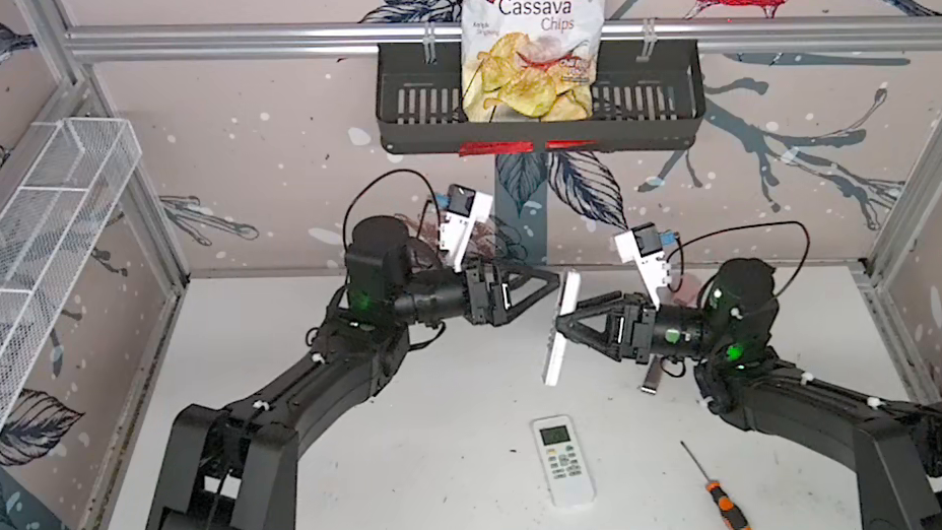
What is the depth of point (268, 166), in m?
1.13
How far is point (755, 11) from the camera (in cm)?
95.8
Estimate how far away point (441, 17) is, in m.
0.97
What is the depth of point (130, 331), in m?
1.18
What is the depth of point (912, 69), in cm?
100.0
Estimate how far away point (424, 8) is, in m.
0.95
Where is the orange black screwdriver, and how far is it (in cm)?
(733, 519), 93.2 cm
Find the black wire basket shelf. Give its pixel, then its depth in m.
(651, 96), 0.965 m
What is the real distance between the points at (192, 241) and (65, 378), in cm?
33.5
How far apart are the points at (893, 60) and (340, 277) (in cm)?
89.3
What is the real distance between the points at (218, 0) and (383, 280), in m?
0.47
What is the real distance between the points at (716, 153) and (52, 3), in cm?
91.4
